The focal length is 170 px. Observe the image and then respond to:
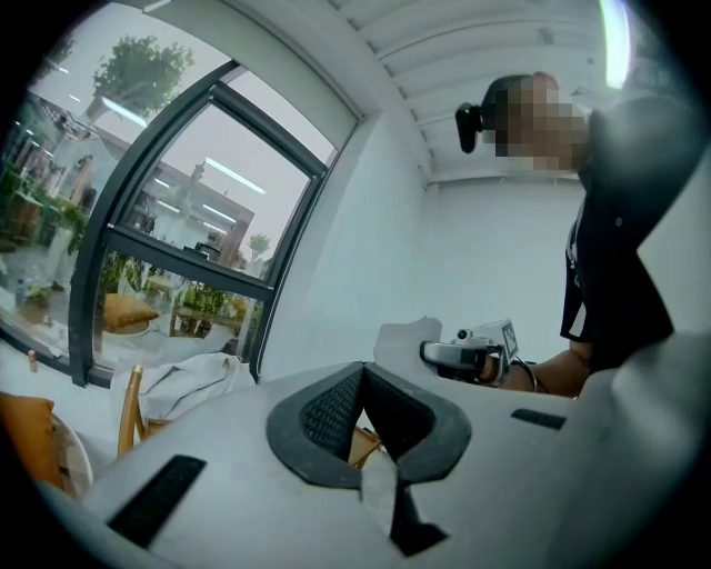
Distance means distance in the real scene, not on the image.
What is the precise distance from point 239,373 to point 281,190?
0.936m

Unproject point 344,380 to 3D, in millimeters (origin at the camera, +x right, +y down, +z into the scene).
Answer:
(-7, 54, 84)

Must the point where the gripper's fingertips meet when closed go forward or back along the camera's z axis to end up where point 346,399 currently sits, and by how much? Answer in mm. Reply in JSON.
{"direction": "back", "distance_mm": 26}

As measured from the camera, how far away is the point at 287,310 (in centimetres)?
75.7

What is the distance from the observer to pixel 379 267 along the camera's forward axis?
1.084 m

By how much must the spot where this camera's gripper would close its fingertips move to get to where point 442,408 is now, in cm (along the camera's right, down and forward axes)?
(2.5, -0.4, -5.8)

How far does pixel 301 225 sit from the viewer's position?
2.940 feet

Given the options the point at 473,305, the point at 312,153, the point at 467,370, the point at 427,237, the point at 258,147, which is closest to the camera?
the point at 467,370

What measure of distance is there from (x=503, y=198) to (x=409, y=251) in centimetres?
110.5

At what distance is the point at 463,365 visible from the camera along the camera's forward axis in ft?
0.581

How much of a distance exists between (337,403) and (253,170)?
103.2 cm

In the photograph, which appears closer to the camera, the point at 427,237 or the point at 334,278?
the point at 334,278

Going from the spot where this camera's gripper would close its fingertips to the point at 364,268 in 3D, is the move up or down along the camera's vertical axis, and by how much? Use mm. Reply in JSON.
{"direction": "up", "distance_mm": 133}

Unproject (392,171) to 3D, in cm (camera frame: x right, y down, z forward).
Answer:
(25.7, -83.0, 111.4)

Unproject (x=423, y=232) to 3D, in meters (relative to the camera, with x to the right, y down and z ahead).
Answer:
(0.652, -0.492, 1.577)

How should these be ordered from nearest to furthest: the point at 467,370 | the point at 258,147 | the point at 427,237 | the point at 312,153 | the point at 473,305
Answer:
the point at 467,370 < the point at 258,147 < the point at 312,153 < the point at 473,305 < the point at 427,237

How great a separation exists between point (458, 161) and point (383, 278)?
1.612 m

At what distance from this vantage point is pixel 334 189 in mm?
856

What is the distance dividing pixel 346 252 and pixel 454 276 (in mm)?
1007

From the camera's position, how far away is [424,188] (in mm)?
1632

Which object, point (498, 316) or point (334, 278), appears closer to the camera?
point (334, 278)

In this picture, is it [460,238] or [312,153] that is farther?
[460,238]

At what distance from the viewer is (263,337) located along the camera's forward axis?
77.7cm

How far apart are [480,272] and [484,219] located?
1.750 feet

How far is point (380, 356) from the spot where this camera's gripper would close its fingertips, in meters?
0.094

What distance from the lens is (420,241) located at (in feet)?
5.150

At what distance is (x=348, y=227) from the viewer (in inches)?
32.87
